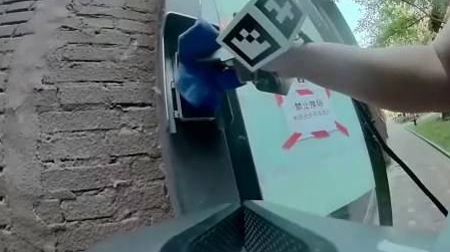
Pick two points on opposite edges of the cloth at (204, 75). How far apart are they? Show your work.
True size ≈ 14.9 cm
Opposite edges: (183, 32), (219, 105)
Size in the image = √((219 − 183)² + (105 − 32)²) = 81 px
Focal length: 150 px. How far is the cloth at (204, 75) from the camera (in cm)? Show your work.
Depth = focal length × true size / size in the image = 150 × 14.9 / 81 = 27.6 cm
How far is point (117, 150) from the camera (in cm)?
28.9
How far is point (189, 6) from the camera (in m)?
0.400
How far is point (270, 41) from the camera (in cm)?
14.7
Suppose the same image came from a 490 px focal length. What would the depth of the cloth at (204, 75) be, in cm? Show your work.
Depth = focal length × true size / size in the image = 490 × 14.9 / 81 = 90.1 cm
